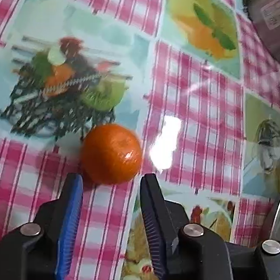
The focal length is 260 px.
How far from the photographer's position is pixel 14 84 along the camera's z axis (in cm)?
15.7

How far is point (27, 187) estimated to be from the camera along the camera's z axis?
0.152m

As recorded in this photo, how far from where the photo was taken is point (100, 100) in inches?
7.38

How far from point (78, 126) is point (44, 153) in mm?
30

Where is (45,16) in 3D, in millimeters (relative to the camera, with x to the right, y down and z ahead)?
(-71, -93, 174)

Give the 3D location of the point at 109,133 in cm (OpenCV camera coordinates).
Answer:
(-1.8, -0.4, 15.9)

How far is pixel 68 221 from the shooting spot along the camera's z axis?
0.082 m

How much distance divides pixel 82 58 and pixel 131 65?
0.138ft

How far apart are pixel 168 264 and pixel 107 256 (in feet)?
0.364

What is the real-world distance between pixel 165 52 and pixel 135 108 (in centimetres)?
6.7

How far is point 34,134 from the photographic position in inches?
6.28

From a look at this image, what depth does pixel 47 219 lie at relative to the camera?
0.083 m

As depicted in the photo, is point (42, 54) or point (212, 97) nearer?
point (42, 54)

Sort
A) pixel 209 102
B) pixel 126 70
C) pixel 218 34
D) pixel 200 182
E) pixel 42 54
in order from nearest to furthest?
pixel 42 54, pixel 126 70, pixel 200 182, pixel 209 102, pixel 218 34

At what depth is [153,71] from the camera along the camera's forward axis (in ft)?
0.712

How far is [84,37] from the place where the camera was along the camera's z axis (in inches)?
7.45

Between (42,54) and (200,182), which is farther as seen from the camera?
(200,182)
